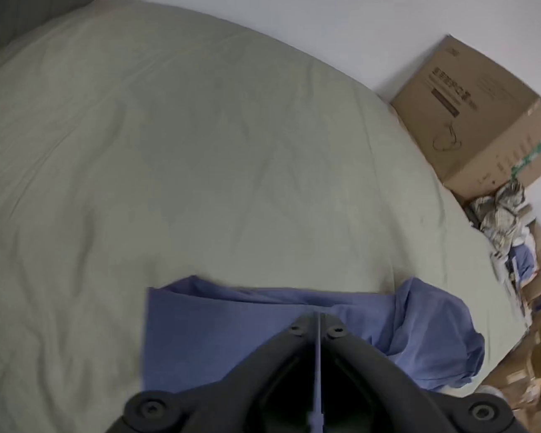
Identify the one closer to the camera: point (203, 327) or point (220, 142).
point (203, 327)

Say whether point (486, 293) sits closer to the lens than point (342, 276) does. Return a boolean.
false

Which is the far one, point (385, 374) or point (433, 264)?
point (433, 264)

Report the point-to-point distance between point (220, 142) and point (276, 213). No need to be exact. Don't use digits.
one hundred thirty millimetres

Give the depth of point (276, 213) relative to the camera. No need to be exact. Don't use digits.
two hundred ninety-two millimetres

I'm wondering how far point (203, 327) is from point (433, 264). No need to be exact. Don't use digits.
four hundred nineteen millimetres

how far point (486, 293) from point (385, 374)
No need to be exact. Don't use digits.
six hundred sixty-four millimetres

